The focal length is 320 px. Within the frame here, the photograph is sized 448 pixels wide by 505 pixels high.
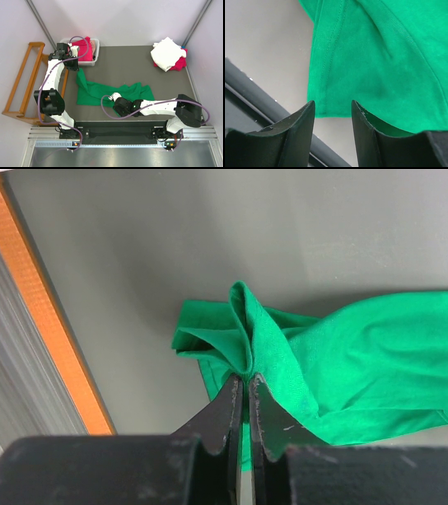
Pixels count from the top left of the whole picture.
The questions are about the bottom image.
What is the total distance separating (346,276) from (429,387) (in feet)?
0.537

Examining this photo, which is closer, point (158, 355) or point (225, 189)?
point (225, 189)

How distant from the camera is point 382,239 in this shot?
300 mm

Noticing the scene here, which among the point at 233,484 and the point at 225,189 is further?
the point at 225,189

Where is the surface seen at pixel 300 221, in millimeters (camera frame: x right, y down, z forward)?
(71, -106, 291)

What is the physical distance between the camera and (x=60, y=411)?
0.324m

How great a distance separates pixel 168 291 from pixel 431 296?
0.264 meters

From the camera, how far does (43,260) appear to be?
287mm

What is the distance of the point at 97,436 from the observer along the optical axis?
36mm

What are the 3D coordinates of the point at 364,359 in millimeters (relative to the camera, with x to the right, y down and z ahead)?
(147, 24, 328)

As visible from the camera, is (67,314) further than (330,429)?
No

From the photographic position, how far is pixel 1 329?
0.300 meters

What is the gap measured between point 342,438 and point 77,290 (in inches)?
12.44

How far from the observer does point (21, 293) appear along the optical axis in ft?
0.911

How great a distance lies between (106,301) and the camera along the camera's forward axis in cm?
30.2

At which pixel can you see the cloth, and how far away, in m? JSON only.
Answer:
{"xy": [371, 355], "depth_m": 0.326}

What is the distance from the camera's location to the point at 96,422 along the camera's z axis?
32.0 cm

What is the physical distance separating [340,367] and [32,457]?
32.9 cm
